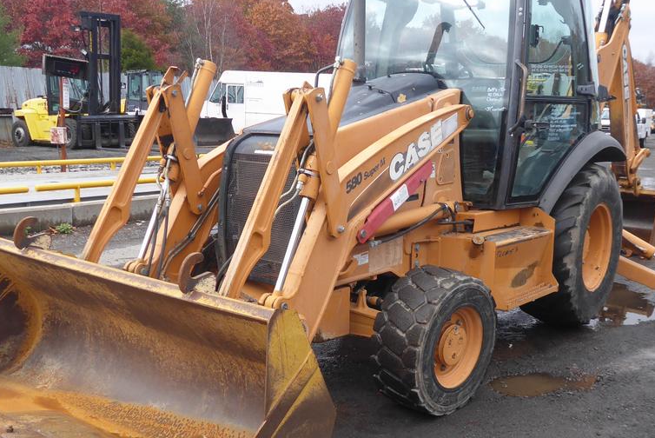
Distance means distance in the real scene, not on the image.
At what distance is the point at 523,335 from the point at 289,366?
347 cm

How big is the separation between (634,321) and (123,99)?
959 inches

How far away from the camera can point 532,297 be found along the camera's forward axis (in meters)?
5.33

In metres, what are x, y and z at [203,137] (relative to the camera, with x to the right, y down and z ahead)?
(-3.67, -2.40, 22.51)

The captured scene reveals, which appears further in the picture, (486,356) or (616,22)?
(616,22)

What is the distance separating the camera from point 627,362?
18.3 ft

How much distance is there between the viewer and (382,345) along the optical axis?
416cm

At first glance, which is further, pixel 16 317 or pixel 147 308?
pixel 16 317

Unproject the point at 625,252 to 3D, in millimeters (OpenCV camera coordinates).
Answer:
(2905, 327, 7318)

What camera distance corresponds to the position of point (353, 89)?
5129mm

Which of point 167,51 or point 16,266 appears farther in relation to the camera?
point 167,51

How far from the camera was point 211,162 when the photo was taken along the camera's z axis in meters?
4.85

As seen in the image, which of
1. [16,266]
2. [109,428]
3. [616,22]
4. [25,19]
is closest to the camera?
[109,428]

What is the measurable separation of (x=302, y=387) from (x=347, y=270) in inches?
47.6

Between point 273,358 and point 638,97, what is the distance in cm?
648

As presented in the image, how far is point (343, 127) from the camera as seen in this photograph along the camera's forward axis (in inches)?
170

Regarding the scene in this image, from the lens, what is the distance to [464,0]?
519cm

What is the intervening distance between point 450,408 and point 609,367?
1721 millimetres

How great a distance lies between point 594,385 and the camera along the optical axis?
5114mm

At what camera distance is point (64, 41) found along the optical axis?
39.2 meters

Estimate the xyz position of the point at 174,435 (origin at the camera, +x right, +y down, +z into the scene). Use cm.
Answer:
(-76, 107, 370)

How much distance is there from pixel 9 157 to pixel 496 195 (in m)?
18.9

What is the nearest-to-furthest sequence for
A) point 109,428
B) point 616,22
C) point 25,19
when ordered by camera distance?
point 109,428
point 616,22
point 25,19
